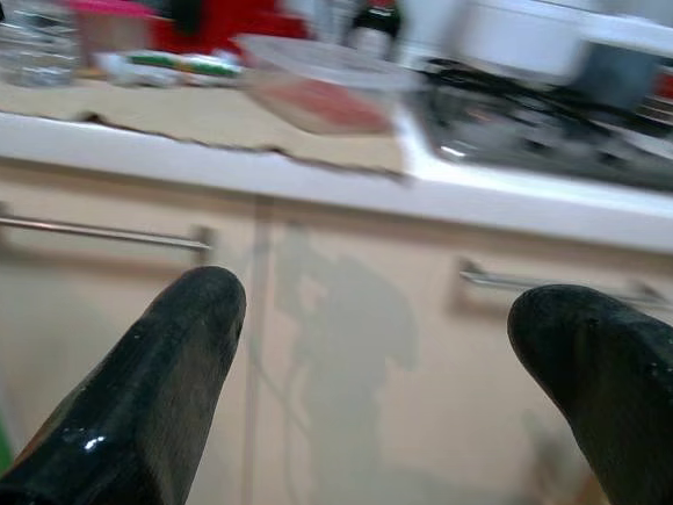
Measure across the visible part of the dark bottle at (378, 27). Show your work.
True size ~ 7.4 cm
Edge pixels: (353, 20), (399, 33)
Size in pixels = sqrt((399 - 353)**2 + (33 - 20)**2) = 48 px
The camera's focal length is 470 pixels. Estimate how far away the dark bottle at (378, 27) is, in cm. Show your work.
Distance = focal length * true size / size in pixels = 470 * 7.4 / 48 = 72.5 cm
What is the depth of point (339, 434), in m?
0.557
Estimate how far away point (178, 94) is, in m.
0.453
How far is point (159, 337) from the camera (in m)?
0.069
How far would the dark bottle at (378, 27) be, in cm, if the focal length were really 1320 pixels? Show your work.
Distance = focal length * true size / size in pixels = 1320 * 7.4 / 48 = 203.5 cm
